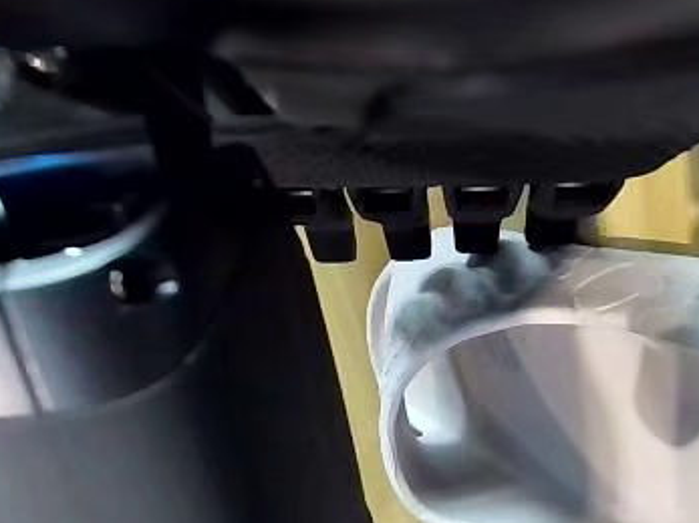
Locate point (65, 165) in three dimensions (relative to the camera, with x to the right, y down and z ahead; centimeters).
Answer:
(-2.4, -0.8, 5.6)

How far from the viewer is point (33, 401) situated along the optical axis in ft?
0.171

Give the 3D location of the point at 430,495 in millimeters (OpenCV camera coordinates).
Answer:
(16, 48, 118)

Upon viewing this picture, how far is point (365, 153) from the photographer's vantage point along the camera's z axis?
6.7 centimetres

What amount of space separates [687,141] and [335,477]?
5.4 cm

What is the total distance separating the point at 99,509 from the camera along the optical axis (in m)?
0.054

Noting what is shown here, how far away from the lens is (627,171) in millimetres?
71

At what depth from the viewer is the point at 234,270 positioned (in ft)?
0.191

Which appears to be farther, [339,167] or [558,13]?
[339,167]

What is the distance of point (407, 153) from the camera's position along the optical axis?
6.6 centimetres

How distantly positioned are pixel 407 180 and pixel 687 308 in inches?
2.28

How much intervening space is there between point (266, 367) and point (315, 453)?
0.013 metres

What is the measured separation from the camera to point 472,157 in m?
0.068

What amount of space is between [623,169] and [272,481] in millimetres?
53

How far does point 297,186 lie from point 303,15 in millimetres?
29

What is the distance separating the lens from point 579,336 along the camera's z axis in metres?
0.106

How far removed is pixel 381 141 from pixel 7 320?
0.121 ft

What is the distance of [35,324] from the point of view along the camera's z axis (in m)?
0.050

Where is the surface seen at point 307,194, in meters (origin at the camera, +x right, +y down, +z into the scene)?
(-0.005, -0.009, 0.082)
